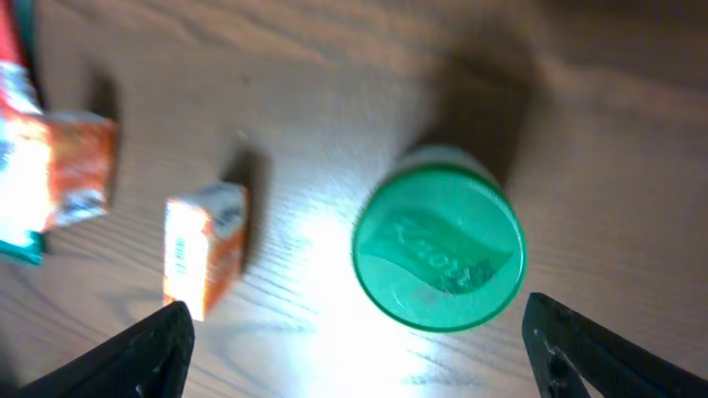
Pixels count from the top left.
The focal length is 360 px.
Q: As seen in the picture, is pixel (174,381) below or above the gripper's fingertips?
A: In the picture, pixel (174,381) is below the gripper's fingertips.
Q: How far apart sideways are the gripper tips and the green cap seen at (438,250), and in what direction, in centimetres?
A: It comes to 3.3 centimetres right.
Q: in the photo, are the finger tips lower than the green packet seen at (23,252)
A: Yes.
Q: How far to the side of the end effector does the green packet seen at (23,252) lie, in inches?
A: 10.9 inches left, more or less.
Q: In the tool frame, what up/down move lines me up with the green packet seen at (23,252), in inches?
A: Shift 3.8 inches down.
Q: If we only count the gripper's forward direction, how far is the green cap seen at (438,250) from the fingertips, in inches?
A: Still 1.7 inches.
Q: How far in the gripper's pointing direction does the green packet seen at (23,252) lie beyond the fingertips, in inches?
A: 7.1 inches.
